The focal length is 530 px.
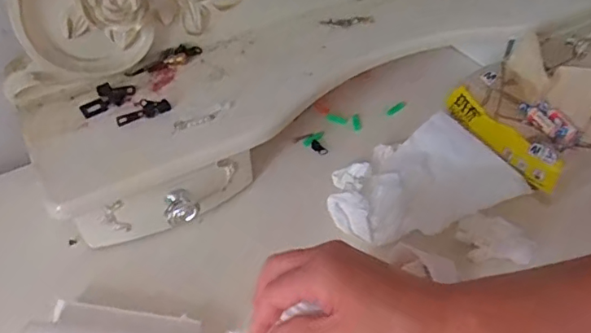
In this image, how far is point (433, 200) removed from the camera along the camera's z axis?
53.4 centimetres

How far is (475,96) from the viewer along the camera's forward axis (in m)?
0.587

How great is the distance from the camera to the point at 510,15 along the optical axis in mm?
700

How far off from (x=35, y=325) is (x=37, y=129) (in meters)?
0.175

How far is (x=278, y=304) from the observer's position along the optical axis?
32.0 cm

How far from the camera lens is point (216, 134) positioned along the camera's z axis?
490 mm

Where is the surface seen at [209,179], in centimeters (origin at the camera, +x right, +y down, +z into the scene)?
(-8.2, 1.2, 51.2)

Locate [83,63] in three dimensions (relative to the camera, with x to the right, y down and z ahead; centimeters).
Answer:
(-20.7, -10.1, 52.2)

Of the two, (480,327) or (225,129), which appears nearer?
(480,327)

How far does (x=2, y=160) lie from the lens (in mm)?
580

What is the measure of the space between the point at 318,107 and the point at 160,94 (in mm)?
196

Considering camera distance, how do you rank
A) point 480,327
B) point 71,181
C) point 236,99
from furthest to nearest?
point 236,99
point 71,181
point 480,327

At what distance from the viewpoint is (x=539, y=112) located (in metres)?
0.553

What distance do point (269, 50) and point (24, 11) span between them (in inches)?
9.02

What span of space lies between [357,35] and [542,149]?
23.1cm

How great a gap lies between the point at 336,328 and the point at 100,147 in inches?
11.21

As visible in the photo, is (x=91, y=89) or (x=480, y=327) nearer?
(x=480, y=327)

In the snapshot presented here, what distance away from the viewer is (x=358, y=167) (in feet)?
1.777

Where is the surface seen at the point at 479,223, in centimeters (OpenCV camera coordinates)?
(16.9, 5.2, 48.4)

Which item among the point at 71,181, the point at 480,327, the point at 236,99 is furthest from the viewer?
the point at 236,99

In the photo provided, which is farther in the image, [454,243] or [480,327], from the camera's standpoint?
[454,243]

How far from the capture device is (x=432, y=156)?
0.550 m

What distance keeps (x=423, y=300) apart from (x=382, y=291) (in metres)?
0.024
